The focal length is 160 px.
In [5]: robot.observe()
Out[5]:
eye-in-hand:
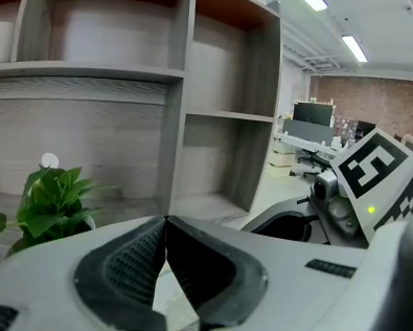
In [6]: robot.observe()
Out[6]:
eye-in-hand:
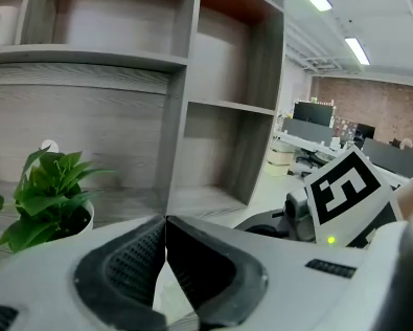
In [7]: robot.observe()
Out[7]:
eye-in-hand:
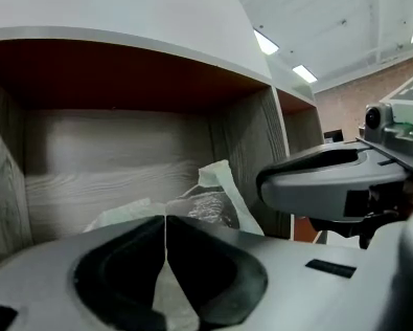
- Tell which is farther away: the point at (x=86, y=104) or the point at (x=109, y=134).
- The point at (x=109, y=134) is further.
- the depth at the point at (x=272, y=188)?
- The point at (x=272, y=188) sits about 0.122 metres away.
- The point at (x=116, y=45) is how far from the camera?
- Somewhere near 0.072 metres.
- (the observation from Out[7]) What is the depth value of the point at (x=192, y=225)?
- I'd estimate 0.105 metres.
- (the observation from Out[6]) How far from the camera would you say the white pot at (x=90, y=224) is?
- About 0.178 metres.
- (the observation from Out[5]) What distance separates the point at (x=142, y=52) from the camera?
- The point at (x=142, y=52) sits about 0.297 metres away.
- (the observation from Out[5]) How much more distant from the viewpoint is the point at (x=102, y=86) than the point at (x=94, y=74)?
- Estimated 0.059 metres.
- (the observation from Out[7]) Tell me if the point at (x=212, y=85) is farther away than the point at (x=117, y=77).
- yes
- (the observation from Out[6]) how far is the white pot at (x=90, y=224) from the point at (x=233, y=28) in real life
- I get 0.583 metres.
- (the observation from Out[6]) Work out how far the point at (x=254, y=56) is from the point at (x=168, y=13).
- Estimated: 0.276 metres.
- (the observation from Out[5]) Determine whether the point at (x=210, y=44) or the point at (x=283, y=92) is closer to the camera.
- The point at (x=210, y=44), I think.
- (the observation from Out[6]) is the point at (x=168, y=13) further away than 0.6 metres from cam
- no
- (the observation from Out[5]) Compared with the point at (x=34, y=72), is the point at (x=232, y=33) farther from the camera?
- yes
